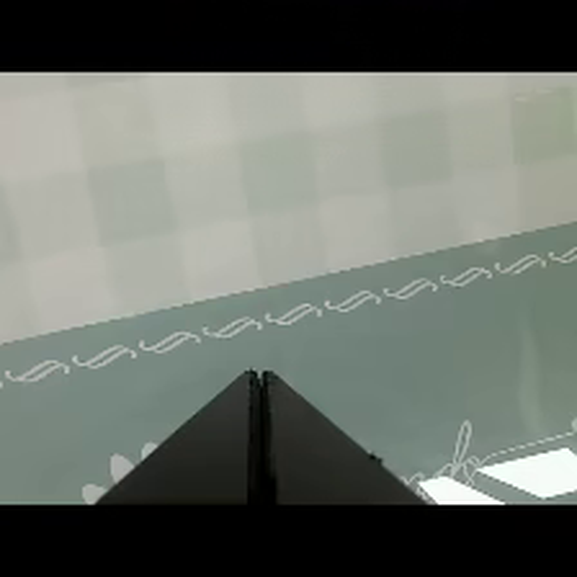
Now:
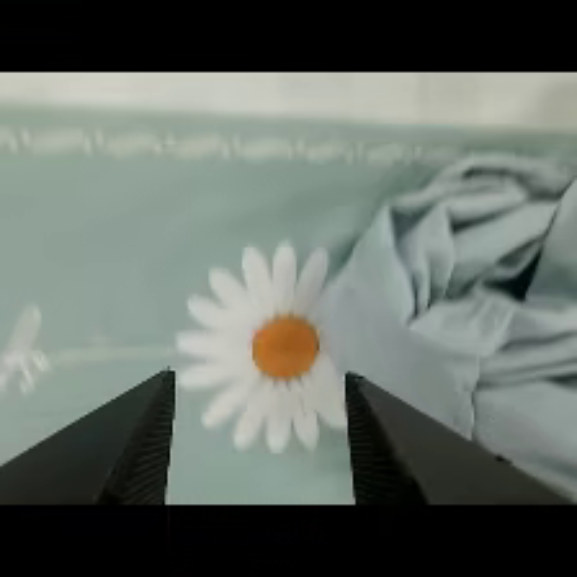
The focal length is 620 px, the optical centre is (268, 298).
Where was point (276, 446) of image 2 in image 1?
out of view
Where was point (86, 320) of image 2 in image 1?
out of view
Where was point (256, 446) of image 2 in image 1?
out of view
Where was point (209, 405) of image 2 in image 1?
out of view
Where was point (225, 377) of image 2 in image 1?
out of view
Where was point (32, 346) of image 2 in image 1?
out of view
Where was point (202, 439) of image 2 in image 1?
out of view
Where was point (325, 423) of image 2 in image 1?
out of view
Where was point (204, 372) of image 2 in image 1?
out of view
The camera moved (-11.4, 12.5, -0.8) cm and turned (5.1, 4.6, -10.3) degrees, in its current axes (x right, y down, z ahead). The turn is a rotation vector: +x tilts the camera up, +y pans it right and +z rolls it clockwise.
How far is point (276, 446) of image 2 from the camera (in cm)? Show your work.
In image 1: out of view, so can't triangulate
Depth: about 33.9 cm
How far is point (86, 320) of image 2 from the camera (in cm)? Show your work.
In image 1: out of view, so can't triangulate
Depth: about 30.9 cm
